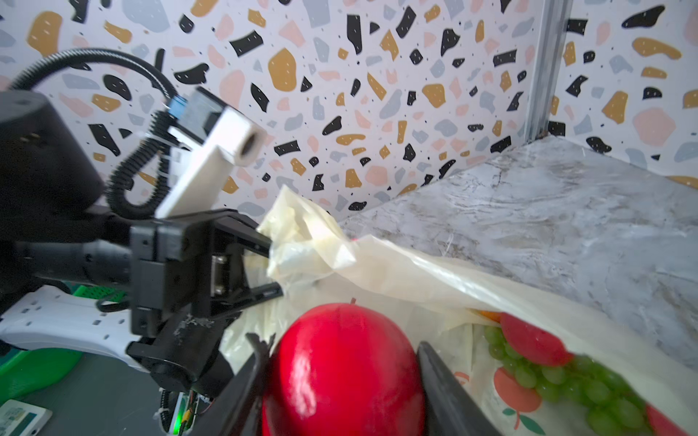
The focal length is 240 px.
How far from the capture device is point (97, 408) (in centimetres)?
39.3

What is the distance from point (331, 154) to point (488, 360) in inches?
17.31

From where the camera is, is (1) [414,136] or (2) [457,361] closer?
(2) [457,361]

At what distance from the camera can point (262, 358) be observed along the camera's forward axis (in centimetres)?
7.7

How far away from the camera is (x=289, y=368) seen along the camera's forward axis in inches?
2.88

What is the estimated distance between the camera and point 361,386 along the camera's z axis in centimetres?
6.7

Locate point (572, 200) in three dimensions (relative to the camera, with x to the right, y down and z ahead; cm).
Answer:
(39.2, -2.5, 41.7)

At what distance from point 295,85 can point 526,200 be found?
47.6 centimetres

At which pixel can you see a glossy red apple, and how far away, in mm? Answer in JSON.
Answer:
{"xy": [344, 374], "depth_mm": 68}

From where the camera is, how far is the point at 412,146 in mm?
579

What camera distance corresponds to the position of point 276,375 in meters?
0.075

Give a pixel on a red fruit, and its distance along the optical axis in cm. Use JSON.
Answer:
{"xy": [528, 339], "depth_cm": 22.7}

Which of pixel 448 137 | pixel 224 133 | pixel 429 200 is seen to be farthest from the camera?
pixel 448 137

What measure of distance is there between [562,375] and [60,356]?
76.3cm

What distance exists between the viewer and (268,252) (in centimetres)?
17.0

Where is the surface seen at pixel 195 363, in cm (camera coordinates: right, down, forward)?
(-16.6, 15.4, 27.4)

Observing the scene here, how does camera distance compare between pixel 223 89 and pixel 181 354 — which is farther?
pixel 223 89

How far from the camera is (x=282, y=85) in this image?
1.534ft

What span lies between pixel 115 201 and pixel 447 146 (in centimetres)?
61.4
